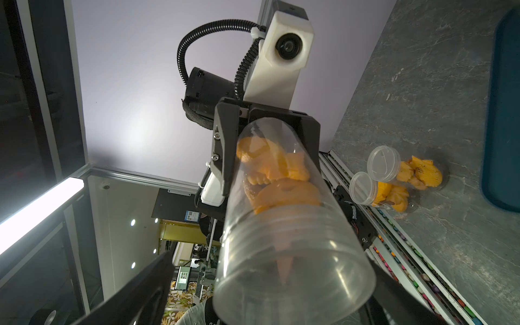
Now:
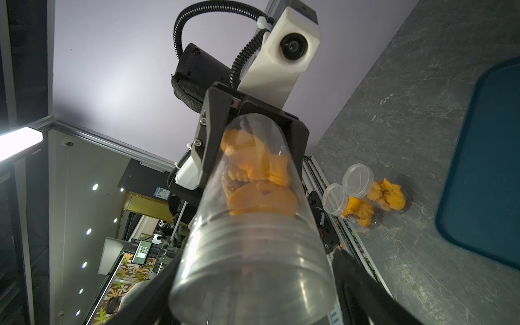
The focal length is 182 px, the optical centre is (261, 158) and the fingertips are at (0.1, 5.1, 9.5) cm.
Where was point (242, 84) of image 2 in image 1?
[247, 94]
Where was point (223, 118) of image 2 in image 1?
[234, 128]
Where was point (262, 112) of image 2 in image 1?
[270, 115]
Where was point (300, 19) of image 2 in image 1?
[290, 19]
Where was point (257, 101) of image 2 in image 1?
[263, 106]
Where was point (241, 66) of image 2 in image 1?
[243, 77]
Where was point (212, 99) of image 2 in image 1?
[221, 113]
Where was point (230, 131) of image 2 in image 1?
[243, 139]
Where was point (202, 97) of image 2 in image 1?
[212, 114]
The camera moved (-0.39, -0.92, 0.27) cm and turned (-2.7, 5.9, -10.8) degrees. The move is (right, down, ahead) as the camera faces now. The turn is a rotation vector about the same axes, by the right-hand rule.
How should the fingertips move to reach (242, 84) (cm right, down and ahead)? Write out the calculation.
Same point in image 1: (247, 94)
Lens distortion: small
With the camera's turn undone = (247, 94) rotated by (2.7, -5.9, 10.8) degrees = (241, 80)
Shift in y = 80 - 84 = -4 px, too small to triangulate
Estimated depth ≈ 17.3 cm
Right of the camera ≈ -1.8 cm
Down from the camera ≈ -6.5 cm
Offset = (right, down, depth) - fingertips = (-1.8, -6.5, 17.3) - (0.1, 5.1, 9.5) = (-1.9, -11.6, 7.8) cm
Between the fingers? no
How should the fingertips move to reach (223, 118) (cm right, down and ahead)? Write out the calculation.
Same point in image 1: (234, 128)
Lens distortion: small
With the camera's turn undone = (234, 128) rotated by (2.7, -5.9, 10.8) degrees = (221, 112)
Shift in y = 112 - 118 = -6 px, too small to triangulate
Estimated depth ≈ 14.2 cm
Right of the camera ≈ -2.9 cm
Down from the camera ≈ -2.9 cm
Offset = (right, down, depth) - fingertips = (-2.9, -2.9, 14.2) - (0.1, 5.1, 9.5) = (-3.0, -8.0, 4.7) cm
Between the fingers? no
